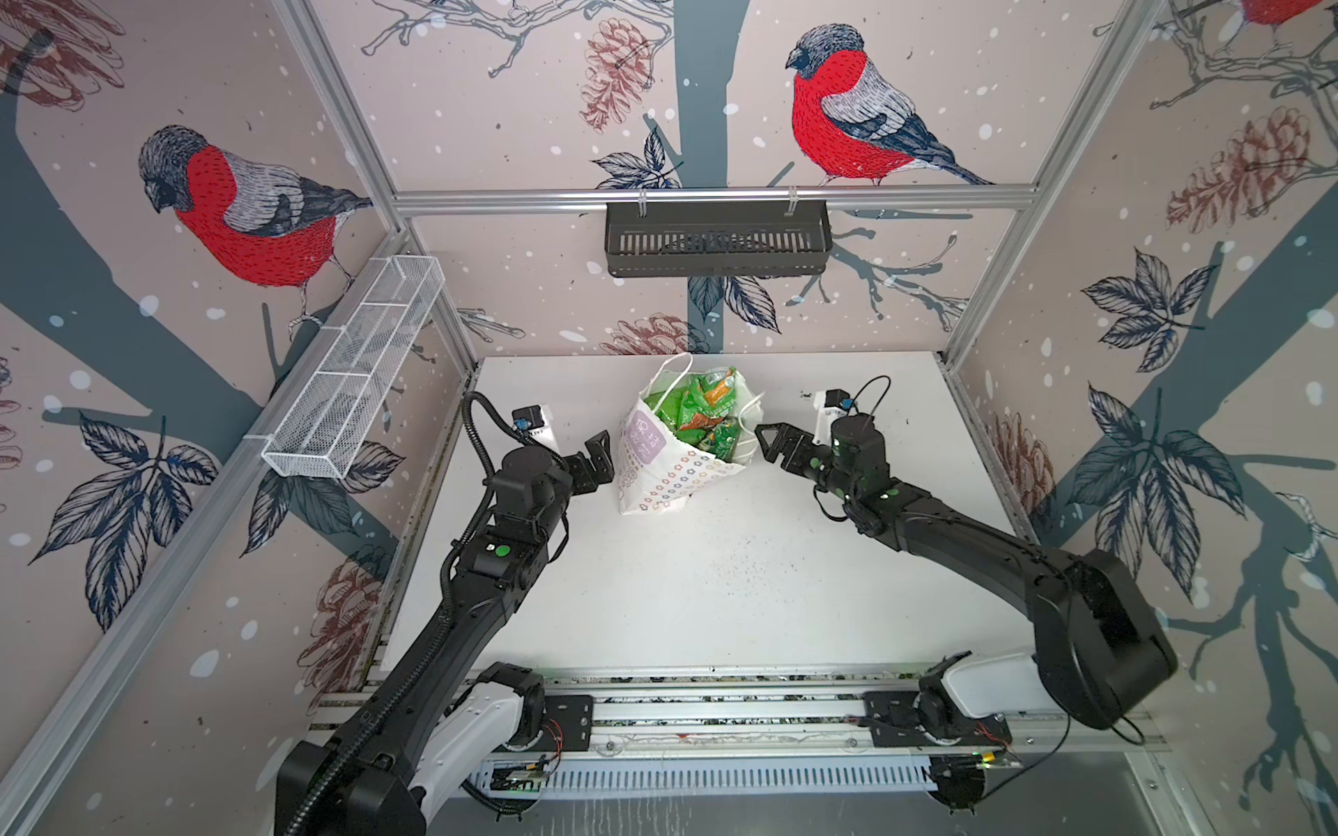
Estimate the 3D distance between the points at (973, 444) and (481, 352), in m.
1.15
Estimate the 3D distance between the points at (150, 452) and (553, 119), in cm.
71.8
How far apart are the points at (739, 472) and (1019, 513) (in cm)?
62.9
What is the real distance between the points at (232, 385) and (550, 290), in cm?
59.7
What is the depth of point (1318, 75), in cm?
52.1
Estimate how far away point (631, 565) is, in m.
0.91
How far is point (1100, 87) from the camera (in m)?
0.79
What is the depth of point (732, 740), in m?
0.73
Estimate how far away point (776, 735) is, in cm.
73.7
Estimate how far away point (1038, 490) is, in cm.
97.2
